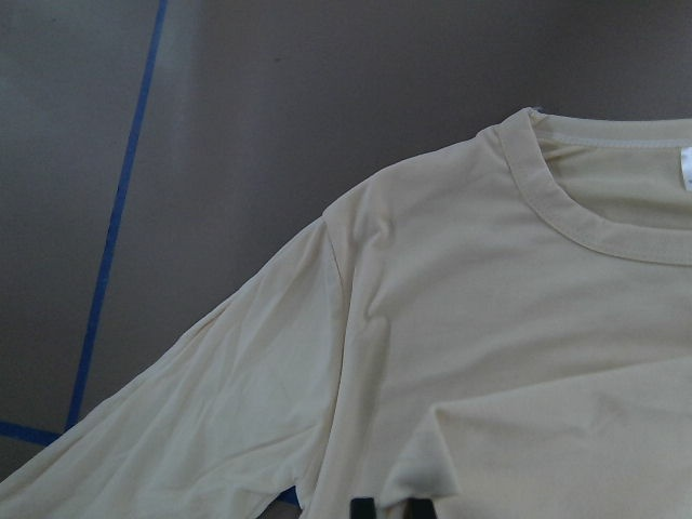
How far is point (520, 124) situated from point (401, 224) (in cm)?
8.8

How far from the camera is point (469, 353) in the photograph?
268mm

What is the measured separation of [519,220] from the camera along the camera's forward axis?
278 mm

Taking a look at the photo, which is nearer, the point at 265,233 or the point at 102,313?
the point at 265,233

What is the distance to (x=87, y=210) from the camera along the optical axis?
1.292 feet

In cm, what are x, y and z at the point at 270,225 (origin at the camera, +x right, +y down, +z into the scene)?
(-5.1, -2.2, 33.3)

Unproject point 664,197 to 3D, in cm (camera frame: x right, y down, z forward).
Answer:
(16.2, -3.1, 25.5)

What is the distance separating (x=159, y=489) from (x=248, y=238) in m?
0.167

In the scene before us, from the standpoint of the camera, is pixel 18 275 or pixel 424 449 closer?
pixel 424 449

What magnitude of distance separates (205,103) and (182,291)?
0.476ft

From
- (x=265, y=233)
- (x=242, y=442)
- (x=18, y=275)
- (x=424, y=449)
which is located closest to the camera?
(x=424, y=449)

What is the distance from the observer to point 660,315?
0.794 feet

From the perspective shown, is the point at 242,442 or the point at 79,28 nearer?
the point at 242,442

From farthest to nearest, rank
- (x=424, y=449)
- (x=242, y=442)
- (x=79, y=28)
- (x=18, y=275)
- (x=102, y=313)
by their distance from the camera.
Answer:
(x=79, y=28) → (x=18, y=275) → (x=102, y=313) → (x=242, y=442) → (x=424, y=449)

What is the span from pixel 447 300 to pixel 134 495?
9.06 inches

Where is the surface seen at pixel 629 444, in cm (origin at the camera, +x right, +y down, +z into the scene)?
(13.1, 8.7, 23.1)

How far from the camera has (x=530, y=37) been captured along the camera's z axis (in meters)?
0.302

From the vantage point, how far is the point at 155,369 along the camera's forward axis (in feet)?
1.097

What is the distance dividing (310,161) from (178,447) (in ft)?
0.661

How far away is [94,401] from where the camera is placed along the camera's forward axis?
1.138ft

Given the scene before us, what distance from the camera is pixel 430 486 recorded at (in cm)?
22.4

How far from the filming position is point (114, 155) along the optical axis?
39.9 cm

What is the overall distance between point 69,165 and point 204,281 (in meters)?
0.178
